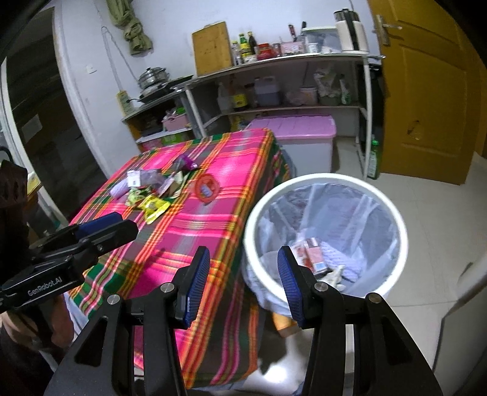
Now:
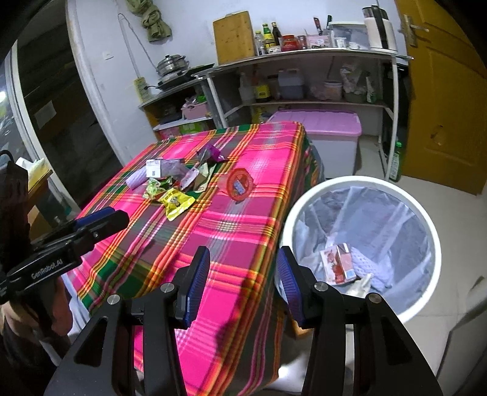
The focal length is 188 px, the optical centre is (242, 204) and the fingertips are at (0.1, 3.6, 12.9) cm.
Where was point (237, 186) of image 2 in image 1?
[204, 189]
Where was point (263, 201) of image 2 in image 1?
[227, 202]
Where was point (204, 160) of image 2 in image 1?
[179, 169]
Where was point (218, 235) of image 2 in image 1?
[188, 232]
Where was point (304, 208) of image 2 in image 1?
[267, 206]
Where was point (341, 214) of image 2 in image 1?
[307, 211]
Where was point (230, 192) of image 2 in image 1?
[198, 195]
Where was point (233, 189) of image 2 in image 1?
[201, 193]
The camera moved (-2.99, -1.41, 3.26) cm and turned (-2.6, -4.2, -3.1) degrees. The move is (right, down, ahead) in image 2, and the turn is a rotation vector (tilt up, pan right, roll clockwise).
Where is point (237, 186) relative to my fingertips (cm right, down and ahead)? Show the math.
In image 1: (204, 189)
Lens distortion: small
With the camera's turn undone = (204, 189) rotated by (2.6, 4.2, 3.1) degrees = (219, 179)
Disparity in x = 219 - 237 = -18 px
Pixels from centre = 219 - 242 = -23 px
Depth = (focal length · move right - pixels from centre · move ahead) / disparity = (188 · (-2.99) - (-23) · 3.26) / (-18) = (-562.12 - (-74.98)) / (-18) = -487.14 / (-18) = 27.1 cm
Right of the camera = (x - centre x) · depth / focal length = (237 - 242) · 27.1 / 188 = -0.7 cm
Down from the camera = (y - centre y) · depth / focal length = (186 - 204) · 27.1 / 188 = -2.6 cm
From the fingertips = (right, down, depth) - fingertips = (-0.7, -2.6, 27.1) - (0.1, 3.6, 12.9) = (-0.8, -6.2, 14.2) cm
Between the fingers? no
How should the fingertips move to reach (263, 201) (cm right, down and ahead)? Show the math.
In image 1: (227, 202)
Lens distortion: small
With the camera's turn undone = (227, 202) rotated by (2.6, 4.2, 3.1) degrees = (241, 193)
Disparity in x = 241 - 263 = -22 px
Pixels from centre = 241 - 242 = -1 px
Depth = (focal length · move right - pixels from centre · move ahead) / disparity = (188 · (-2.99) - (-1) · 3.26) / (-22) = (-562.12 - (-3.26)) / (-22) = -558.86 / (-22) = 25.4 cm
Right of the camera = (x - centre x) · depth / focal length = (263 - 242) · 25.4 / 188 = 2.8 cm
Down from the camera = (y - centre y) · depth / focal length = (201 - 204) · 25.4 / 188 = -0.4 cm
From the fingertips = (right, down, depth) - fingertips = (2.8, -0.4, 25.4) - (0.1, 3.6, 12.9) = (2.7, -4.0, 12.5) cm
Between the fingers? no
